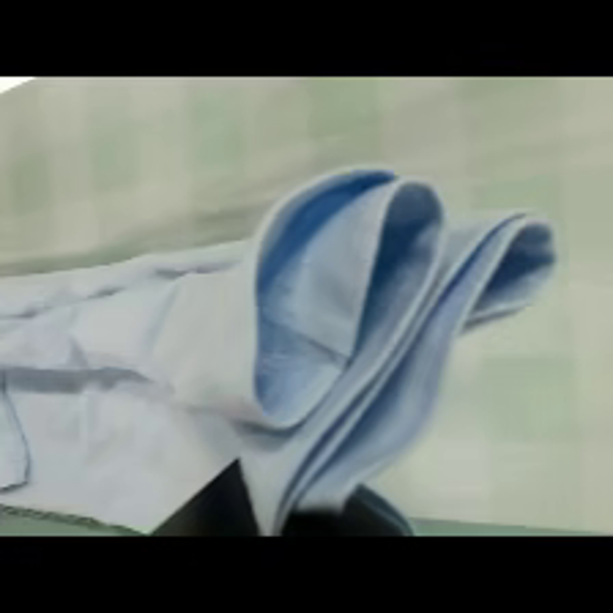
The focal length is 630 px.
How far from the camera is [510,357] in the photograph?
27.8cm

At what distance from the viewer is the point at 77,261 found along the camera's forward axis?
1.352ft

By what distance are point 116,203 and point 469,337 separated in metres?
0.232

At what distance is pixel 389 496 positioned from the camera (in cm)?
30.7

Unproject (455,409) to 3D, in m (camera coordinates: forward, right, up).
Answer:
(0.290, 0.088, -0.031)

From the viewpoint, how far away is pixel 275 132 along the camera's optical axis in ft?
1.097

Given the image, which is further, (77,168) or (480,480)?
(77,168)

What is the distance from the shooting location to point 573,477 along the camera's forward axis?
0.869 ft

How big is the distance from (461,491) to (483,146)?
6.16 inches

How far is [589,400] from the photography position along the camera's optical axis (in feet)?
0.859

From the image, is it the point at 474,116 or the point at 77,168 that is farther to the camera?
the point at 77,168

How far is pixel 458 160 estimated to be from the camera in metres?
0.286

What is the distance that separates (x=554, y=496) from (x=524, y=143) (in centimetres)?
15.2

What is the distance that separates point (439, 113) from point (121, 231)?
0.665ft

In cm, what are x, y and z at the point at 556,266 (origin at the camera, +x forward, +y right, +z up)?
(26.7, 12.4, 3.2)

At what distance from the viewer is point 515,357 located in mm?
277

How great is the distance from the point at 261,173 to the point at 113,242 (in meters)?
0.113

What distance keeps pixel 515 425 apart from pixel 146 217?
24.0 cm

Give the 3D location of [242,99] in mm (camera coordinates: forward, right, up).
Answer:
(344, -13, 132)

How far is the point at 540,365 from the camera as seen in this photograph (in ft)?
0.892

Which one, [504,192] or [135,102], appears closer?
[504,192]
